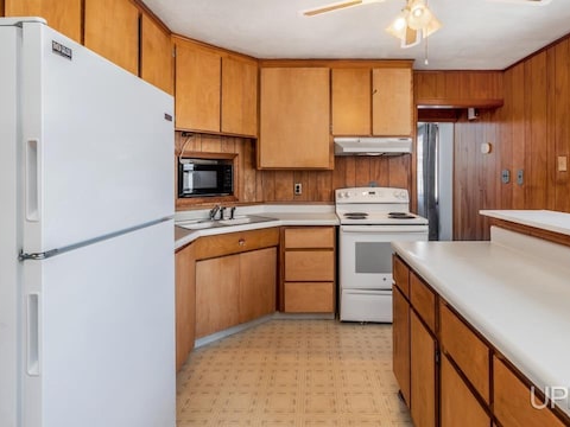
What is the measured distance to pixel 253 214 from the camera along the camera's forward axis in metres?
3.73

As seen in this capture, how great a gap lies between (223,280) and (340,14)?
6.76ft

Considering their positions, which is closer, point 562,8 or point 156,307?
point 156,307

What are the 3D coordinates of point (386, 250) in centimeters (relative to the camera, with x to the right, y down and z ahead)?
(85, 31, 318)

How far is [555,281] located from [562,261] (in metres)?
0.22

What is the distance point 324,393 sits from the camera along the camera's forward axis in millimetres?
2169

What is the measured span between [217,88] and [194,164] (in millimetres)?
653

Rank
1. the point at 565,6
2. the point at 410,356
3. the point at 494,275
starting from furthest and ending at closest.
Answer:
the point at 565,6 → the point at 410,356 → the point at 494,275

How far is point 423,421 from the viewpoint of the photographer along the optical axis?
1.49 metres

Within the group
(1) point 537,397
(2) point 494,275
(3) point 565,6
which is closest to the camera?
(1) point 537,397

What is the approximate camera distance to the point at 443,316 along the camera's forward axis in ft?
4.05

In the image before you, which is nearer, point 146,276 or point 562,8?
point 146,276

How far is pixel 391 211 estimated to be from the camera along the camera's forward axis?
3.75 metres

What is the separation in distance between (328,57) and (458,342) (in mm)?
2963

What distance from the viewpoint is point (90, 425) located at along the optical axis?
3.39 ft

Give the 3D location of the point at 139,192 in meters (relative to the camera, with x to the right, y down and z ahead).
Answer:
(-0.48, -0.07, 1.32)

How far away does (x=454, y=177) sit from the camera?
4.97m

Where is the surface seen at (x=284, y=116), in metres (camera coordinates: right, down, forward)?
(0.00, -0.88, 3.50)

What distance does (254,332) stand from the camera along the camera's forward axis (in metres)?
3.10

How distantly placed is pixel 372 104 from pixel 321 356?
2213 mm

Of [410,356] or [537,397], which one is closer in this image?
[537,397]

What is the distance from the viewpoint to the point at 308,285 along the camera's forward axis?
330cm

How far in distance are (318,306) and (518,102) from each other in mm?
2722
